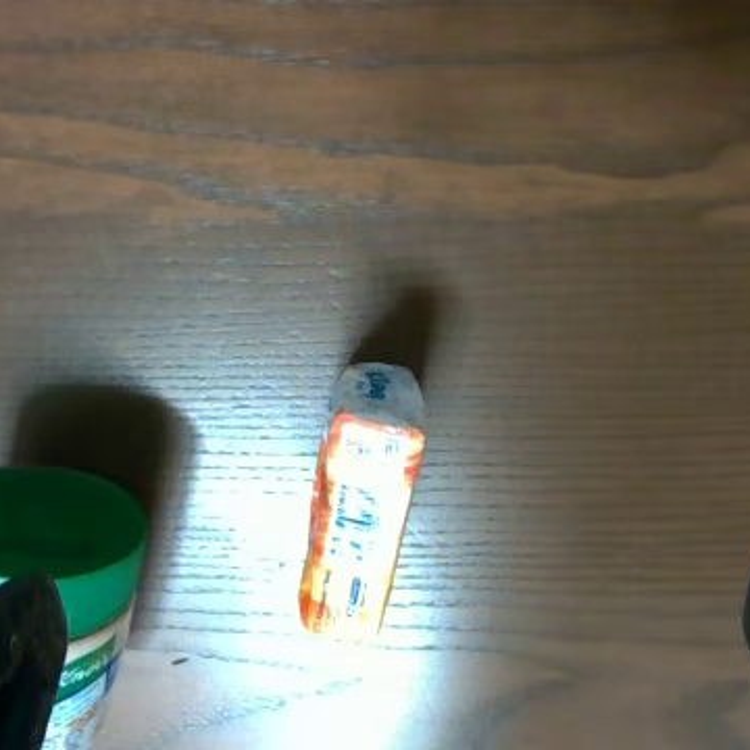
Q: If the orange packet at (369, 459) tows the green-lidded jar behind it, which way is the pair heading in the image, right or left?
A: right
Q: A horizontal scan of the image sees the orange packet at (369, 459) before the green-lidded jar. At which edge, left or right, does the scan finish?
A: left
